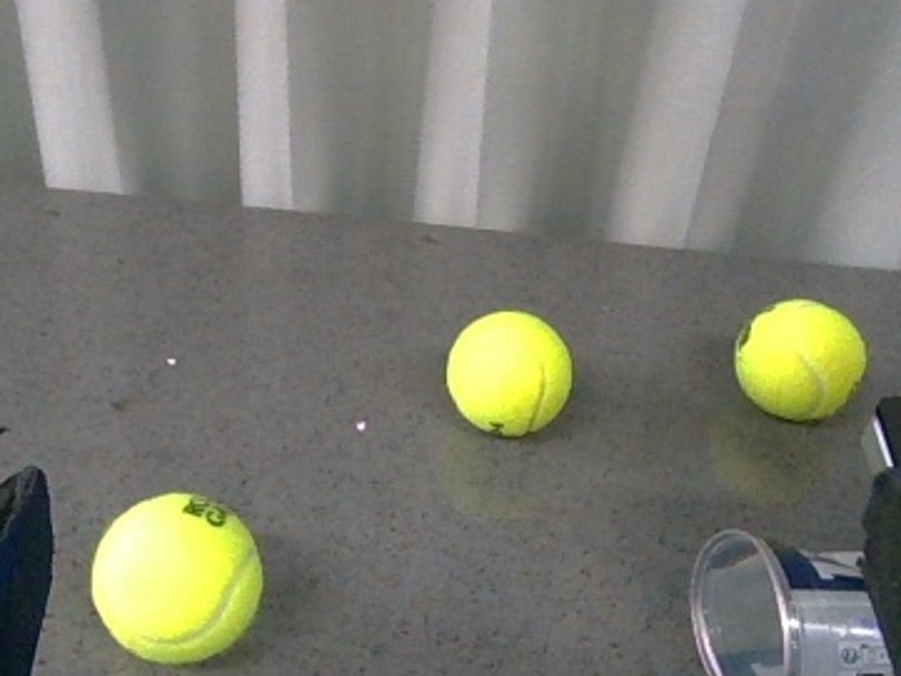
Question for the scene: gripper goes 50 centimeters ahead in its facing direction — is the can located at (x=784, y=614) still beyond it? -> no
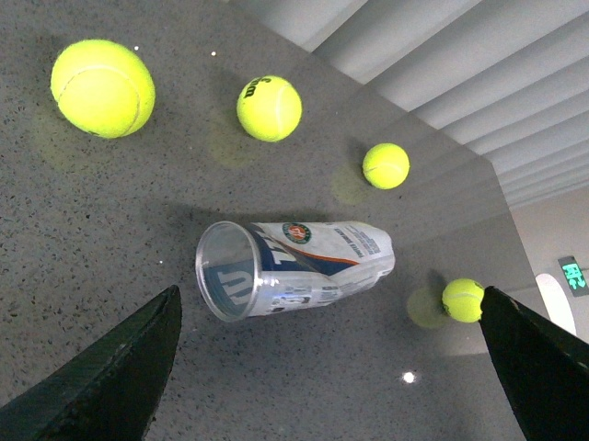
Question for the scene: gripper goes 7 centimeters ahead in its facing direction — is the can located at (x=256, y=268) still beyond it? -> yes
